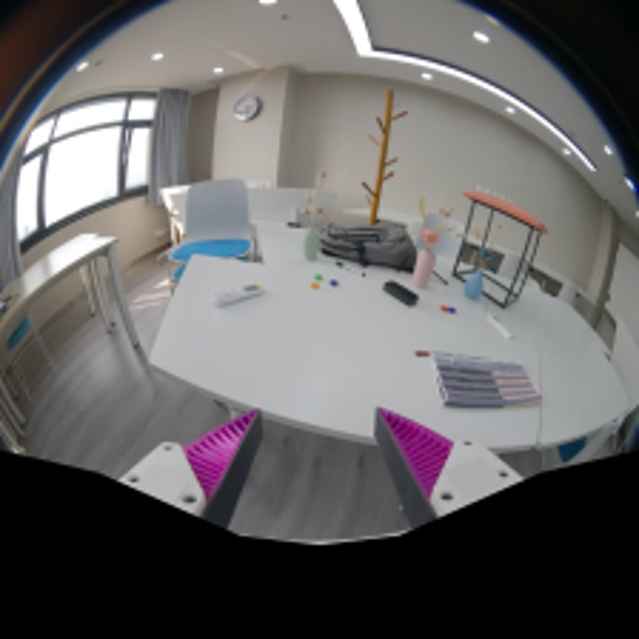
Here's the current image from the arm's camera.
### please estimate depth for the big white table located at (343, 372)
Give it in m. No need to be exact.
0.5m

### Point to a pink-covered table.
pink-covered table not found

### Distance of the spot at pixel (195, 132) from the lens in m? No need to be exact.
2.6m

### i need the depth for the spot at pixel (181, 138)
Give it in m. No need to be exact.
2.2m

